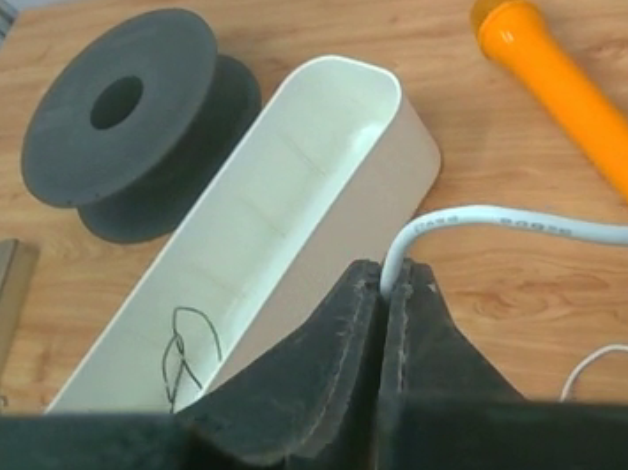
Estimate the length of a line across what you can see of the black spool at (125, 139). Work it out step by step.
Real span ≈ 17.9 cm
Edges: (76, 208), (208, 25)
Span in pixels = √((208 − 76)² + (208 − 25)²) = 226 px
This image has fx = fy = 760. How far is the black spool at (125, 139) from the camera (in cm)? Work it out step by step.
Distance from the camera = focal length × real span ÷ span in pixels = 760 × 17.9 ÷ 226 = 60.2 cm
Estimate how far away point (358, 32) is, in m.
0.645
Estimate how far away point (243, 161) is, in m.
0.516
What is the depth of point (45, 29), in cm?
88.3
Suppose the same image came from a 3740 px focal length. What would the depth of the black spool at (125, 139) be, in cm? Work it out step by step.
Distance from the camera = focal length × real span ÷ span in pixels = 3740 × 17.9 ÷ 226 = 296.2 cm
